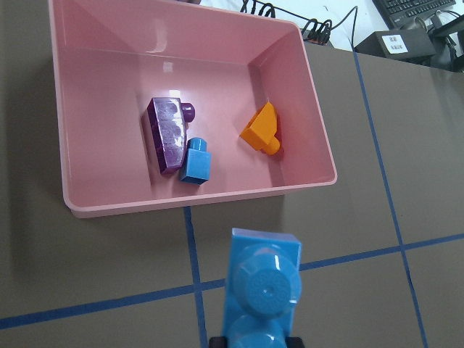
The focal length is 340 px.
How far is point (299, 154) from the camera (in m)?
0.494
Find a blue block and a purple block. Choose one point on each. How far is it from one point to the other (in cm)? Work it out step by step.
Blue block: at (263, 282), depth ≈ 14.0 cm
Purple block: at (170, 114), depth ≈ 43.4 cm
Difference in the image plane ≈ 15.5 cm
Depth difference = 43.4 − 14.0 = 29.4 cm
Total distance = √(difference in the image plane² + depth difference²) = √(15.5² + 29.4²) = 33.2 cm
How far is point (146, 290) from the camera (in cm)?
39.6
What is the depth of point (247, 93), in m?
0.539
